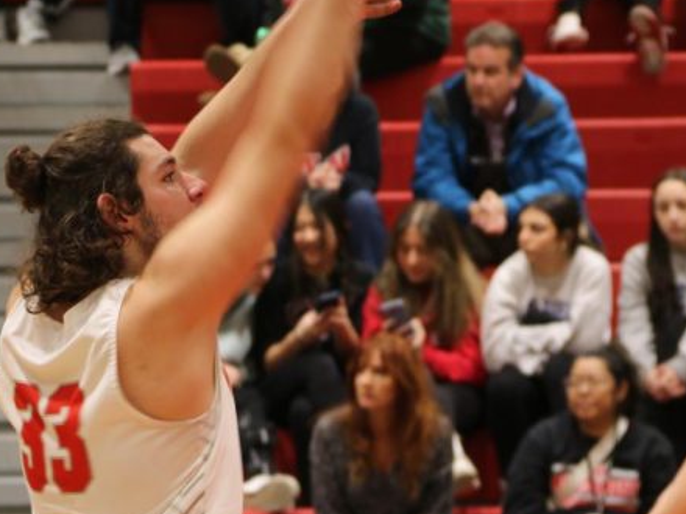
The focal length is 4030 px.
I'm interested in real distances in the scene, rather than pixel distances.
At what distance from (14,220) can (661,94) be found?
3.21m

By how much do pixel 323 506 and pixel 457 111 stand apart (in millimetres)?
2801

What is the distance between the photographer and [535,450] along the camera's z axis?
573 inches

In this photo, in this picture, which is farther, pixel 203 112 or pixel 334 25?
pixel 203 112

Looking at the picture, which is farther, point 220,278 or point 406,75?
point 406,75

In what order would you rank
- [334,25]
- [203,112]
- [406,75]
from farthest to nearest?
[406,75], [203,112], [334,25]

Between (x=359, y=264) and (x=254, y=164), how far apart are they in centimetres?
982

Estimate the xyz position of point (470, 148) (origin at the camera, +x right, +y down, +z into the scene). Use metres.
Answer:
(0.53, -0.45, 16.79)

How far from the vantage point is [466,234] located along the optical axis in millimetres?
16362

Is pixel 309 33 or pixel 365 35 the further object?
pixel 365 35

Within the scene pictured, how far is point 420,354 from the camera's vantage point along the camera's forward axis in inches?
595

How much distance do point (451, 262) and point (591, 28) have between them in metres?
3.93

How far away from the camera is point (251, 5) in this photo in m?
17.8

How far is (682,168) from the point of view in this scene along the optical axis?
1596 centimetres

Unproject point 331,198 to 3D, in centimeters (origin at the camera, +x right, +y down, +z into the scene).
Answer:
(-5, -23, 1578)

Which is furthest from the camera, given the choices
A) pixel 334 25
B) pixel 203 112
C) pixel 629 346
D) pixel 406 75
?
pixel 406 75

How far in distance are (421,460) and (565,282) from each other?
1.36 meters

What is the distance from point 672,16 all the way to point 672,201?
13.7 ft

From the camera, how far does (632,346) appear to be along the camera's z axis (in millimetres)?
15526

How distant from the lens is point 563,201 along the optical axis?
50.6 ft

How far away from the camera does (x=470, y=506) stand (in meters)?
15.3

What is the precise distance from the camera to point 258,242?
609 cm

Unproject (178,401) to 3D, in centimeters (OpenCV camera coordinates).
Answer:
(-26, 23, 645)
